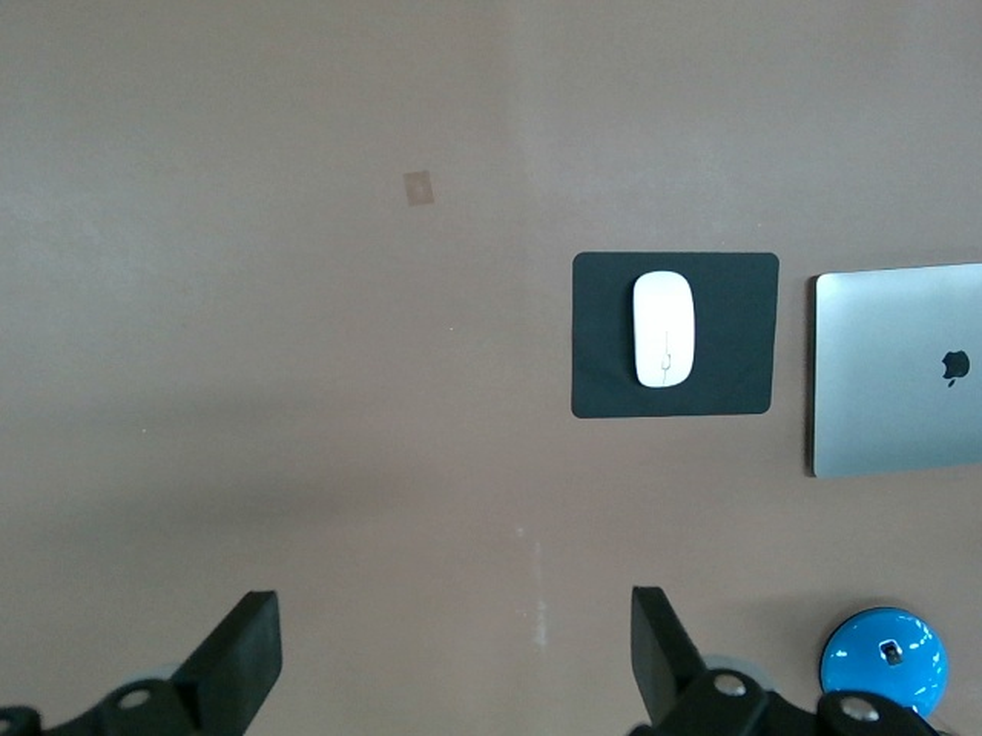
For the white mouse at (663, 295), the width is 6 cm.
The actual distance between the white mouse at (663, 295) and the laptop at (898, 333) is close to 25 cm.
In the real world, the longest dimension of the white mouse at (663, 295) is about 11 cm.
